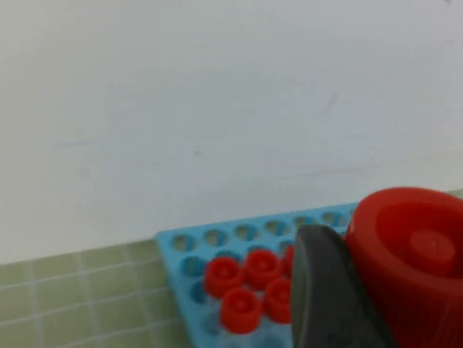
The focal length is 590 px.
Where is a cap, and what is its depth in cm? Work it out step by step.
Position in the image: (241, 304)
Edge pixels: (220, 310), (261, 310)
Size in the image = 261 − 220 = 41 px
Actual size ≈ 3.1 cm
Depth = focal length × actual size ÷ size in the image = 590 × 3.1 ÷ 41 = 44.6 cm
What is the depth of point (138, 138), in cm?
58.7
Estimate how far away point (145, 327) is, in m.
0.564
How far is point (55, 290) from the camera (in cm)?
59.9
